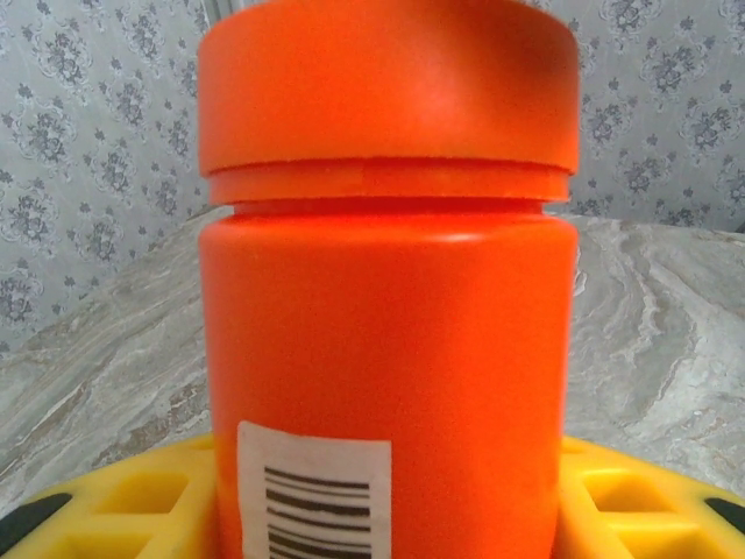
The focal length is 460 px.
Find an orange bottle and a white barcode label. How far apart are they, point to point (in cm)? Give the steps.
Orange bottle: at (389, 140), depth ~ 4.0 cm
White barcode label: at (314, 494), depth ~ 4.8 cm
Offset in the image plane ~ 3.6 cm
Depth offset = 4.8 - 4.0 = 0.8 cm
Straight-line distance = sqrt(offset in the image plane**2 + depth offset**2) = sqrt(3.6**2 + 0.8**2) = 3.7 cm
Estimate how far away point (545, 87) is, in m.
0.046
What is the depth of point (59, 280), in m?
0.511
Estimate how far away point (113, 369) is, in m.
0.425
